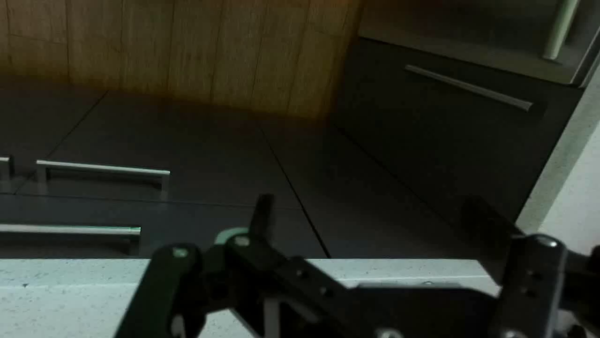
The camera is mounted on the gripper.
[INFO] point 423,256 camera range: 534 millimeters
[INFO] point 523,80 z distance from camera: 583 millimeters
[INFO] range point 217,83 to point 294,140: 348 millimeters
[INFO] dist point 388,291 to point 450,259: 451 millimeters
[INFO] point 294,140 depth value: 935 millimeters
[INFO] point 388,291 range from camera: 95 millimeters
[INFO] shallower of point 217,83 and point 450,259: Point 450,259
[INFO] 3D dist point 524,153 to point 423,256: 238 millimeters
